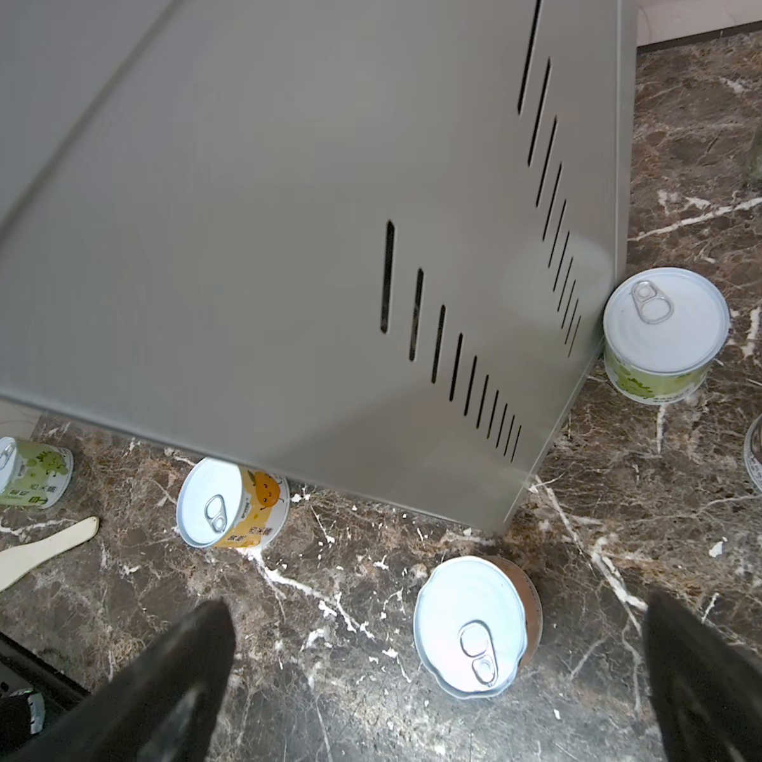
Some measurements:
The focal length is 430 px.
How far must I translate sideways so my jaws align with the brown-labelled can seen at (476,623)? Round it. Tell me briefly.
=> About 1 inch to the right.
